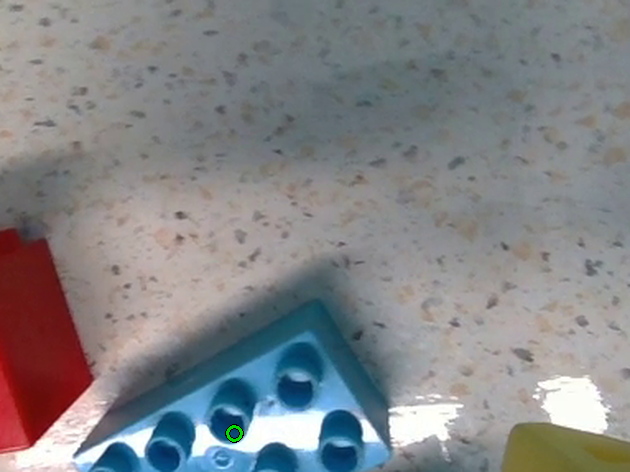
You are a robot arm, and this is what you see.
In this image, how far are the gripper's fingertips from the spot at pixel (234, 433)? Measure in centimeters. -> 3.8
